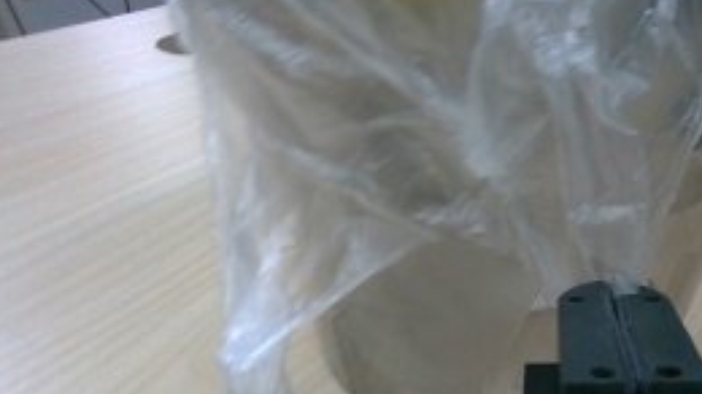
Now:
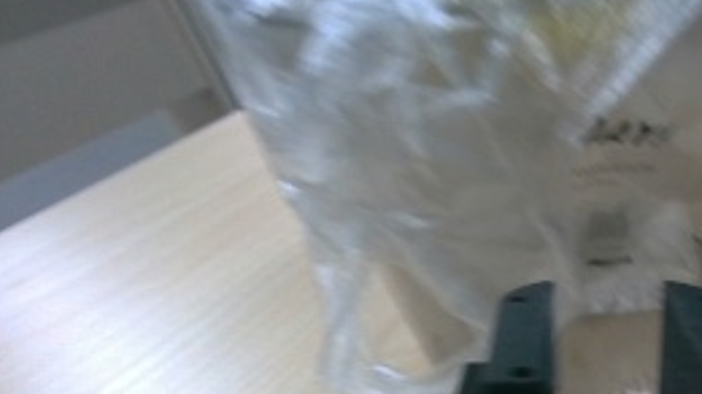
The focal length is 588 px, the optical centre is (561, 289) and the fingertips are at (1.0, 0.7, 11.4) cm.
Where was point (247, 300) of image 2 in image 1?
[61, 250]
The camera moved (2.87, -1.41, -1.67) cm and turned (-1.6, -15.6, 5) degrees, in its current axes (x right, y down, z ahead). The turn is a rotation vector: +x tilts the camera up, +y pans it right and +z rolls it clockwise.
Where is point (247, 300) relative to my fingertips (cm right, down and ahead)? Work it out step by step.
Match in image 1: (61, 250)
Lens distortion: small
Corrected for the turn = (61, 250) rotated by (1.6, 15.6, -5) degrees = (287, 272)
Parallax in x = 287 - 247 = 40 px
Pixels from centre = 287 - 561 = -274 px
Depth = (focal length * move right - pixels from centre * move ahead) / parallax = (588 * 2.87 - (-274) * (-1.67)) / 40 = (1687.56 - 457.58) / 40 = 1229.98 / 40 = 30.7 cm
Right of the camera ~ -16.5 cm
Down from the camera ~ 0.6 cm
From the fingertips = (right, down, depth) - fingertips = (-16.5, 0.6, 30.7) - (1.0, 0.7, 11.4) = (-17.5, -0.1, 19.3) cm
If I closed now, would that point be between the fingertips? no
